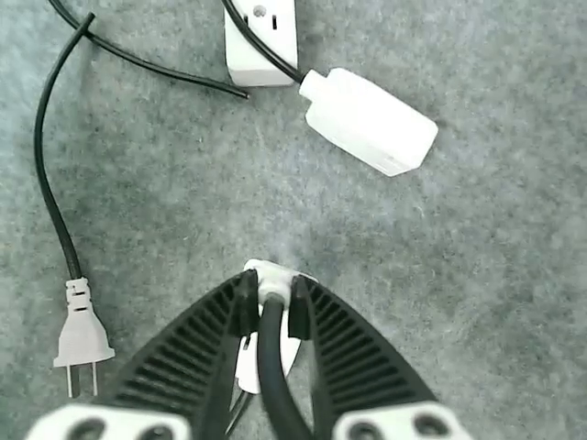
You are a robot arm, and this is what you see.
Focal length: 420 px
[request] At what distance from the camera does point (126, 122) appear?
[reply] 0.223 meters
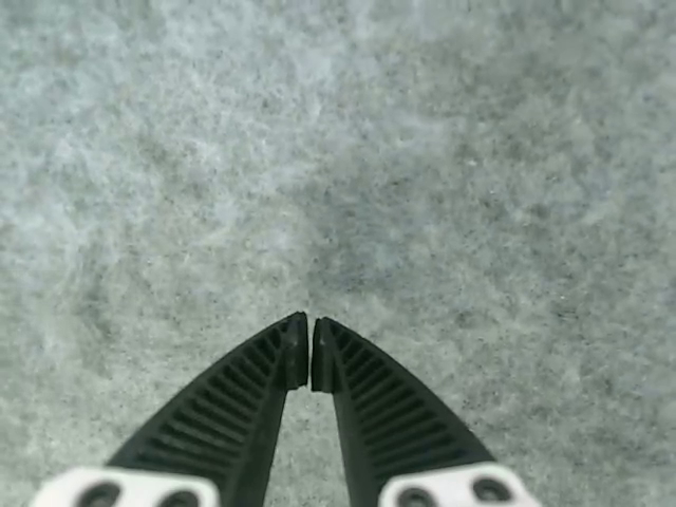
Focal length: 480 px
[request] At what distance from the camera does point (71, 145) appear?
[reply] 0.132 meters
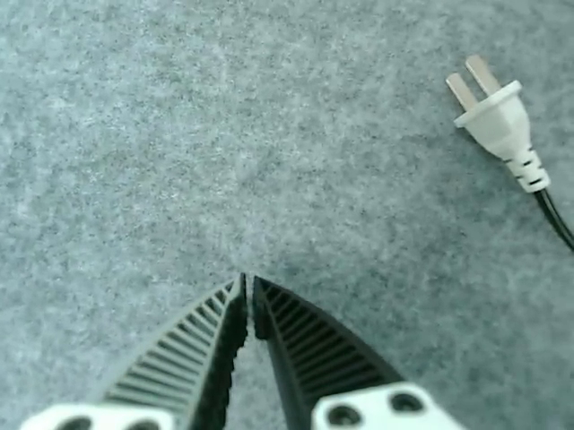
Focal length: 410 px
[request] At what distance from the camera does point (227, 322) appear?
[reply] 0.101 meters
